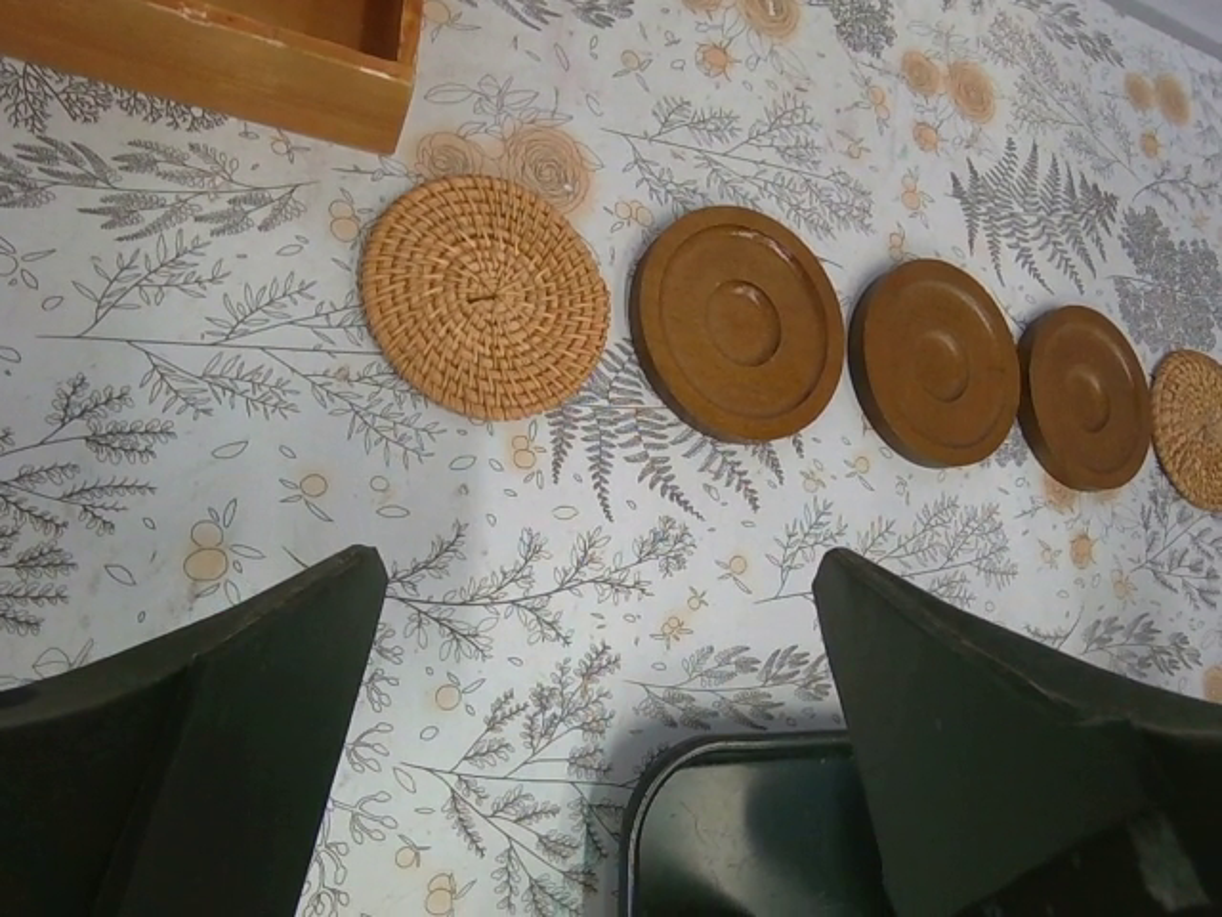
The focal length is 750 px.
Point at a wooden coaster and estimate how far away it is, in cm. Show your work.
Location: (732, 306)
Endpoints: (737, 209), (737, 440)
Apparent size = 440 - 209 = 231 px
True size ≈ 10.7 cm
Depth = focal length × true size / apparent size = 750 × 10.7 / 231 = 34.7 cm
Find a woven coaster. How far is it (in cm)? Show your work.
Location: (482, 287)
Endpoints: (391, 205), (575, 389)
Apparent size = √((575 - 391)² + (389 - 205)²) = 260 px
True size ≈ 9.8 cm
Depth = focal length × true size / apparent size = 750 × 9.8 / 260 = 28.3 cm
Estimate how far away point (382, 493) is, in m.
0.269
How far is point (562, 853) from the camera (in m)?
0.277
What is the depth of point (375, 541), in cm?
26.6
